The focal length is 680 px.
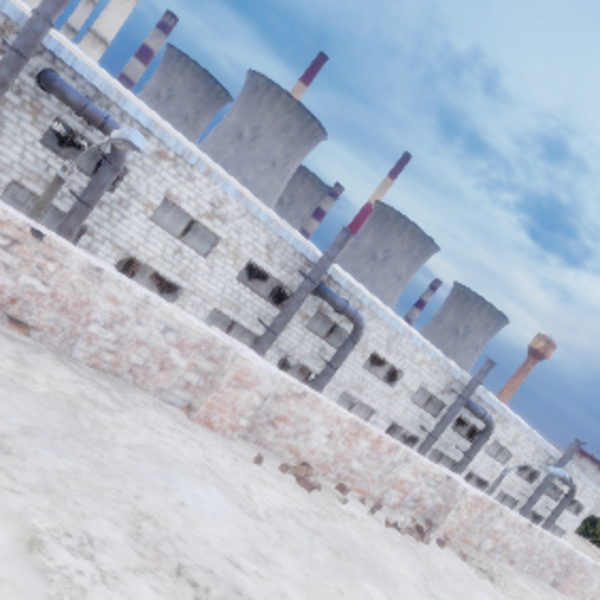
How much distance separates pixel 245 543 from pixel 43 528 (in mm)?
1726

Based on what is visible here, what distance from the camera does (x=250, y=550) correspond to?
181 inches

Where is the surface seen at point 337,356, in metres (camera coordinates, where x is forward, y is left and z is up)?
(32.03, -1.86, -2.81)

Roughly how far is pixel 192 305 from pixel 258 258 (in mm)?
3395

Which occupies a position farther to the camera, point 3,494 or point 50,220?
point 50,220

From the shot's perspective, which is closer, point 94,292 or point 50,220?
point 94,292

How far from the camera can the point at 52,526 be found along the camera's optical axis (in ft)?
10.9

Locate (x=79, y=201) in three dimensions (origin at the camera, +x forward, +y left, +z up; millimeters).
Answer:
(23991, 7256, 3138)

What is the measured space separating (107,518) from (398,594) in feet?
10.3

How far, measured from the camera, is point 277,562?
4.69 metres

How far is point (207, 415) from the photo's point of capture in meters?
6.60

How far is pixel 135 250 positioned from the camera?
26.7 meters

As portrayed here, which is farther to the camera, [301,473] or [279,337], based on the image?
[279,337]

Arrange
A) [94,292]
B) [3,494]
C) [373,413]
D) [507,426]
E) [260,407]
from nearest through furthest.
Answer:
[3,494]
[94,292]
[260,407]
[373,413]
[507,426]

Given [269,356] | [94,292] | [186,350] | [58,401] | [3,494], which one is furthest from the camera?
[269,356]

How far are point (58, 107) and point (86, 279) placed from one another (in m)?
19.9

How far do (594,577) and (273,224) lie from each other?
19428 millimetres

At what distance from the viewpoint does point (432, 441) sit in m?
37.6

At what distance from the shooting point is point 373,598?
5.25 meters

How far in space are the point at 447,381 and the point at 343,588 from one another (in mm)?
34214

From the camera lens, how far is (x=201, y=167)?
26481 mm

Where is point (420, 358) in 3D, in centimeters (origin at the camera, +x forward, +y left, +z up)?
(3635, -661, -332)

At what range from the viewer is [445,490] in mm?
9269
